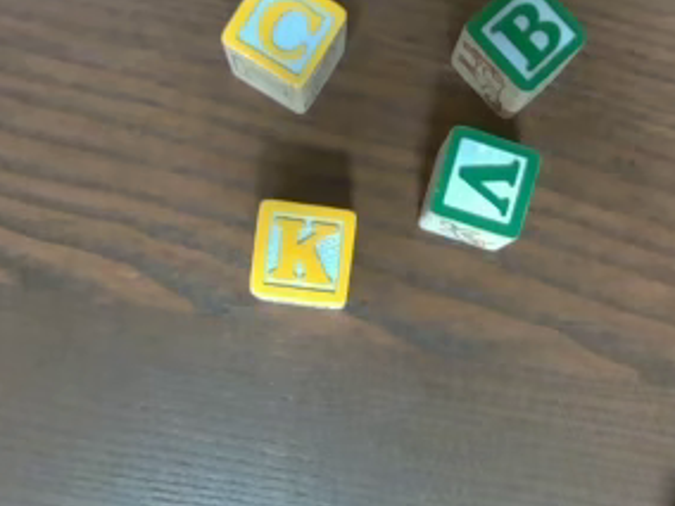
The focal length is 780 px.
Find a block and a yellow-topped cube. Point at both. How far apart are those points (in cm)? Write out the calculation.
Block: pixel (288, 29), depth ≈ 24.0 cm
Yellow-topped cube: pixel (303, 238), depth ≈ 23.9 cm
Gap in the image plane ≈ 6.6 cm
Depth gap = 24.0 - 23.9 = 0.1 cm
Total distance = √(gap in the image plane² + depth gap²) = √(6.6² + 0.1²) = 6.6 cm
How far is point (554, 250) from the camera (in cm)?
27.9
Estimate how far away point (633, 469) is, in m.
0.281
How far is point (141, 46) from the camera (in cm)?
26.4
